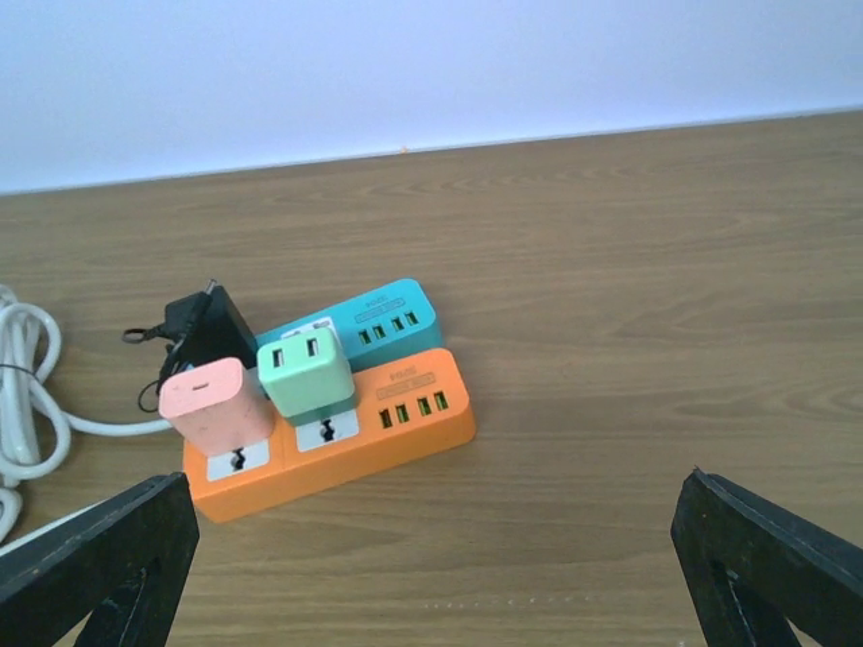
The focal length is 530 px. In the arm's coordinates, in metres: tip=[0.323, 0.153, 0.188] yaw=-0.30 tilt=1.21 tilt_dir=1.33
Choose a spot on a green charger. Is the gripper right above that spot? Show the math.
Green charger: at (304, 370)
Spot straight below the gripper: below the picture
Error right in the picture ≈ -0.080 m
Error up in the picture ≈ 0.118 m
Picture right, in the arm's axes = (cos(yaw), sin(yaw)) = (cos(-0.30), sin(-0.30)) = (0.955, -0.296)
Picture up, in the arm's axes = (-sin(yaw), cos(yaw)) = (0.296, 0.955)
Move = error right × picture right + error up × picture up = -0.080 × (0.955, -0.296) + 0.118 × (0.296, 0.955) = (-0.041, 0.136) m
Goal = tip + move = (0.323, 0.153) + (-0.041, 0.136) = (0.282, 0.289) m
Distance to move = √((-0.041)² + 0.136²) = 0.142 m
Lined up (within 0.02 m)? 0.142 ≥ 0.02, so no
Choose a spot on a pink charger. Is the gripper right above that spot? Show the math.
Pink charger: at (211, 403)
Spot straight below the gripper: below the picture
Error right in the picture ≈ -0.126 m
Error up in the picture ≈ 0.105 m
Picture right, in the arm's axes = (cos(yaw), sin(yaw)) = (cos(-0.30), sin(-0.30)) = (0.955, -0.296)
Picture up, in the arm's axes = (-sin(yaw), cos(yaw)) = (0.296, 0.955)
Move = error right × picture right + error up × picture up = -0.126 × (0.955, -0.296) + 0.105 × (0.296, 0.955) = (-0.089, 0.138) m
Goal = tip + move = (0.323, 0.153) + (-0.089, 0.138) = (0.234, 0.291) m
Distance to move = √((-0.089)² + 0.138²) = 0.164 m
Lined up (within 0.02 m)? 0.164 ≥ 0.02, so no
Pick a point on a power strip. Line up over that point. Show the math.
Power strip: at (411, 414)
Spot straight below the gripper: below the picture
Error right in the picture ≈ -0.036 m
Error up in the picture ≈ 0.117 m
Picture right, in the arm's axes = (cos(yaw), sin(yaw)) = (cos(-0.30), sin(-0.30)) = (0.955, -0.296)
Picture up, in the arm's axes = (-sin(yaw), cos(yaw)) = (0.296, 0.955)
Move = error right × picture right + error up × picture up = -0.036 × (0.955, -0.296) + 0.117 × (0.296, 0.955) = (0.000, 0.122) m
Goal = tip + move = (0.323, 0.153) + (0.000, 0.122) = (0.323, 0.275) m
Distance to move = √(0.000² + 0.122²) = 0.122 m
Lined up before moving (within 0.02 m)? 0.122 ≥ 0.02, so no
